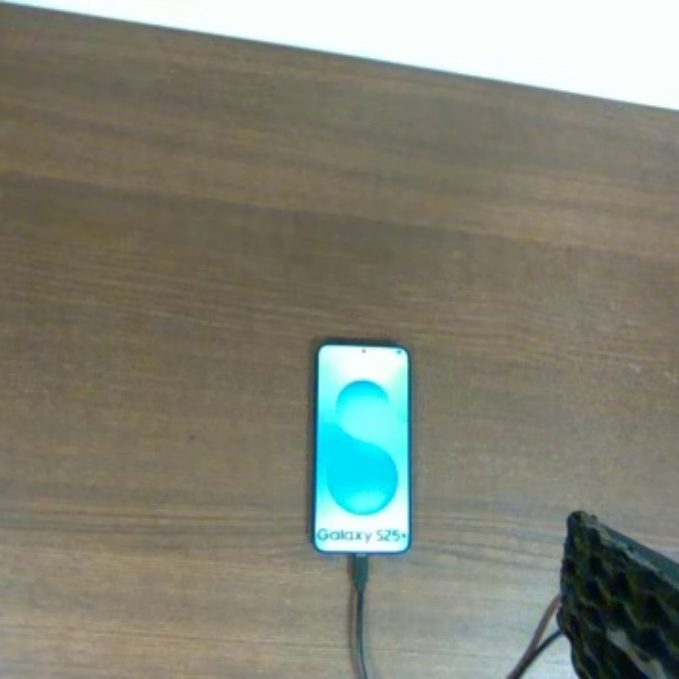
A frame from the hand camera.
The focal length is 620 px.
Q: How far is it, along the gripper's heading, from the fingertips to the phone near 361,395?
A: 34.1 centimetres
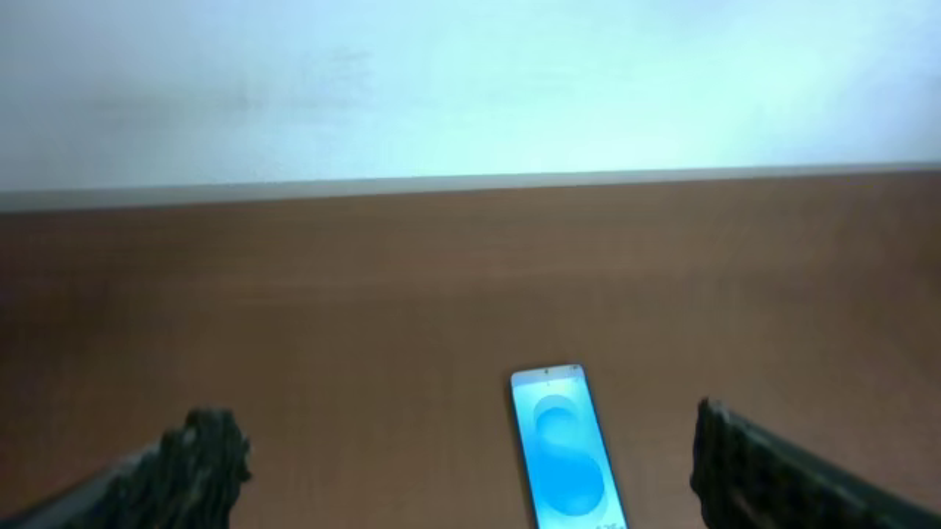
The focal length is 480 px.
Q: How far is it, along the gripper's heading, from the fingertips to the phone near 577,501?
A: 20.6 centimetres
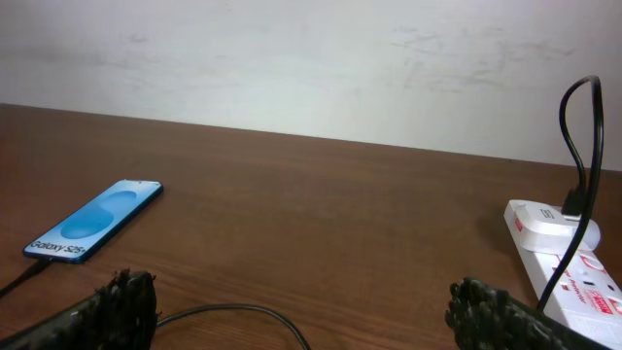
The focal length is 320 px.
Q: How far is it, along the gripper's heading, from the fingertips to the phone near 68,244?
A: 20.8 centimetres
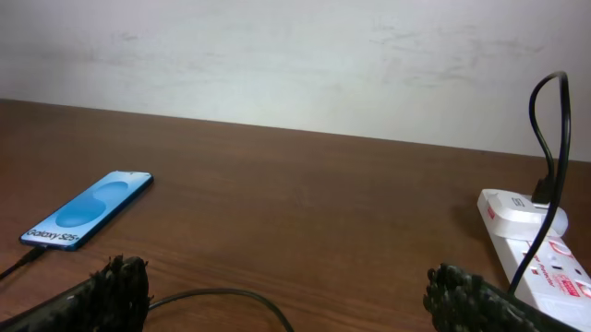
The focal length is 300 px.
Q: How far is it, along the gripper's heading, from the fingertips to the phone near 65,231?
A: 20.9 centimetres
